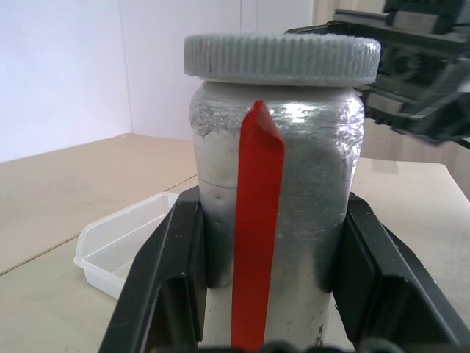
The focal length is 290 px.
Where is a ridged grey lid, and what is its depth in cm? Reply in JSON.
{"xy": [283, 58], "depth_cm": 5.7}
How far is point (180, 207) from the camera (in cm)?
7.5
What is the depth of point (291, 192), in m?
0.063
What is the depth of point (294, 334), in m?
0.079
